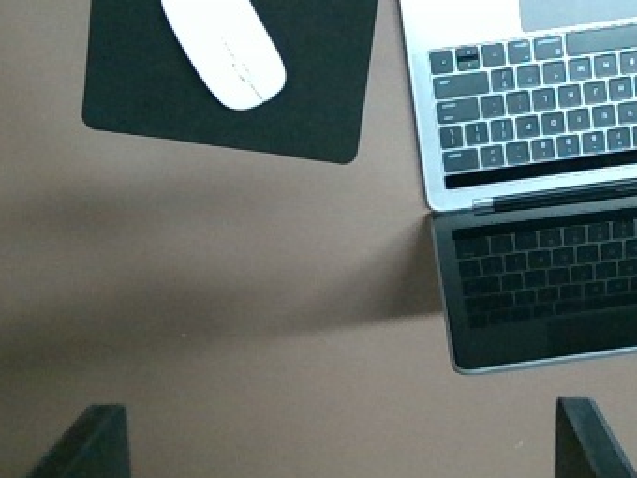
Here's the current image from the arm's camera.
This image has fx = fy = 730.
What is the separation between the fingertips and the silver-grey laptop located at column 624, row 40?
42.4 centimeters
